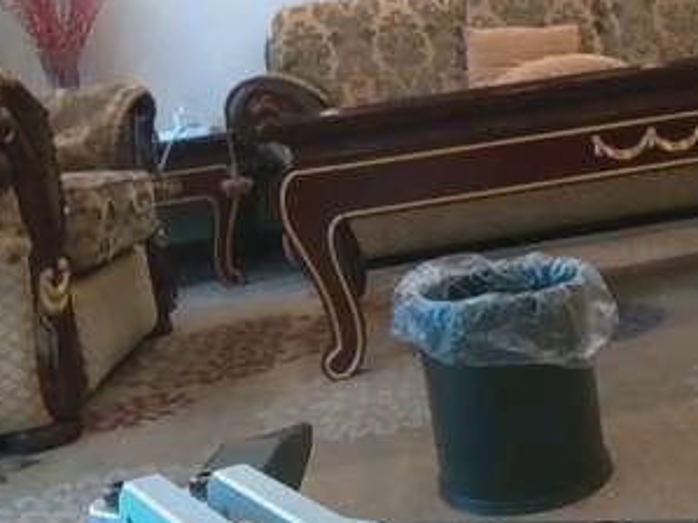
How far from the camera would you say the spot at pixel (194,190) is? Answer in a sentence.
The spot at pixel (194,190) is at a depth of 3.1 m.

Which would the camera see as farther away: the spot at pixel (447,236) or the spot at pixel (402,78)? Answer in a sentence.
Of the spot at pixel (447,236) and the spot at pixel (402,78), the more remote from the camera is the spot at pixel (402,78).

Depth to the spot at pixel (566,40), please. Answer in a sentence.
The spot at pixel (566,40) sits 3.4 m from the camera.

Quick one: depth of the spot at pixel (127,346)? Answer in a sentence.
Along the camera's viewing axis, the spot at pixel (127,346) is 2.2 m out.

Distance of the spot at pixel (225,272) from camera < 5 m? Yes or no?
Yes

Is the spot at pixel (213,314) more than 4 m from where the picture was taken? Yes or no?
No

